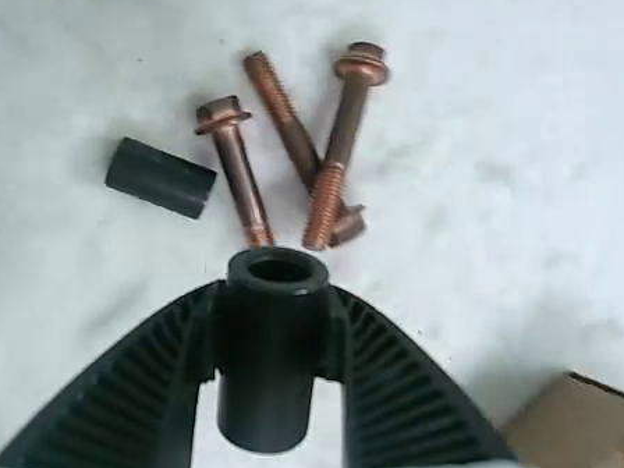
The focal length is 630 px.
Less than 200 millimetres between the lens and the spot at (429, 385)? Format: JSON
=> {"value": true}
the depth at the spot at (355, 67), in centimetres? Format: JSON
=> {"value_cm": 21.2}
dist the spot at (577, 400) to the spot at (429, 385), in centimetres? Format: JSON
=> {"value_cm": 17.0}
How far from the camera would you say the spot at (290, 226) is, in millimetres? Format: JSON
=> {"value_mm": 219}
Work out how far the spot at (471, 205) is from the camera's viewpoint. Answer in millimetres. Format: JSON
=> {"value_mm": 236}
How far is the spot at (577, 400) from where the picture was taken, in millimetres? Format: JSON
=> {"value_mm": 245}
